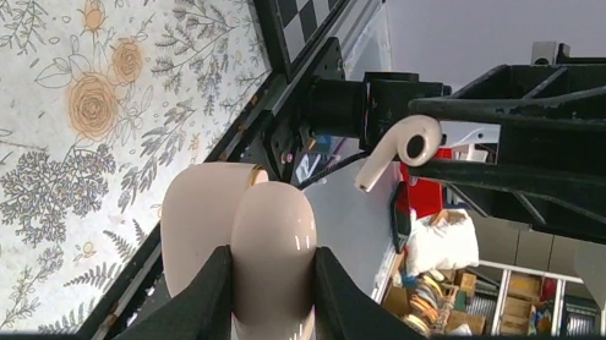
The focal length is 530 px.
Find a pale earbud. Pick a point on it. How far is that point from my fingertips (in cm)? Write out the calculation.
Where the fingertips would meet: at (277, 252), depth ≈ 14.9 cm
Pale earbud: at (410, 141), depth ≈ 15.9 cm
Ahead = object depth - fingertip depth = 15.9 - 14.9 = 1.0 cm
Right of the fingertips ≈ 4.0 cm
Down from the fingertips ≈ -3.2 cm
Total distance = √(ahead² + right² + down²) = √(1.0² + 4.0² + (-3.2)²) = 5.2 cm
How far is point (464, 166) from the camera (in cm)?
16.4
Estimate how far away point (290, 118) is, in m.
0.551
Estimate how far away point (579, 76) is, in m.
0.197
